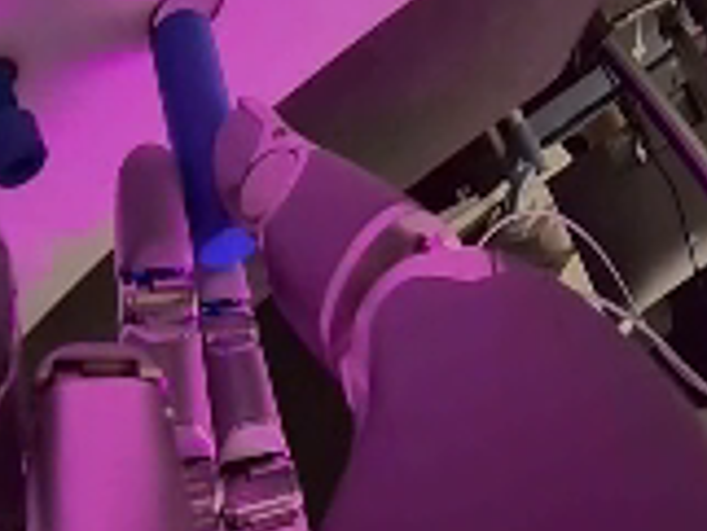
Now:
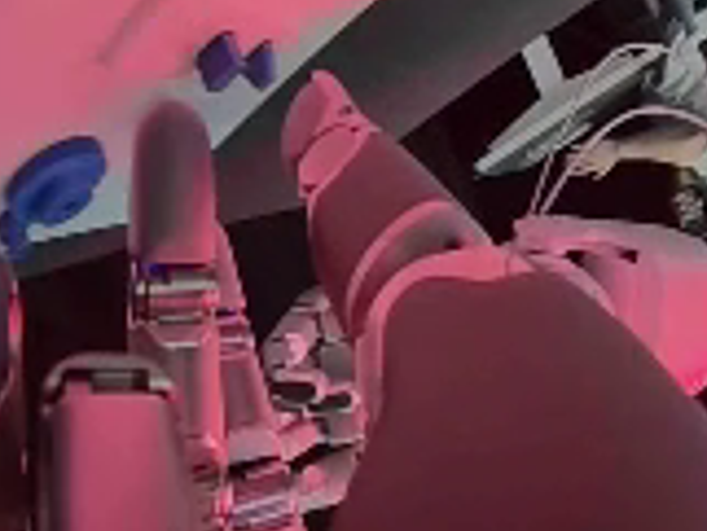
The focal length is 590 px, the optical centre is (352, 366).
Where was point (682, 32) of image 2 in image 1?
[530, 171]
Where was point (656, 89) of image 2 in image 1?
[503, 224]
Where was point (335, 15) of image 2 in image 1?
[102, 229]
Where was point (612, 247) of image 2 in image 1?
hidden
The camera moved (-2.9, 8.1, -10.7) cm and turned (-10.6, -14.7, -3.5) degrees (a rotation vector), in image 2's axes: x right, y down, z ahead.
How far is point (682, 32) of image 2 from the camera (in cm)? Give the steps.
Match in image 1: (530, 171)
Lens distortion: too large to triangulate
Depth by eye ≈ 114.4 cm
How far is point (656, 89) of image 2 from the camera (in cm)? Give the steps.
Match in image 1: (503, 224)
Lens distortion: too large to triangulate
Depth by eye ≈ 139.6 cm
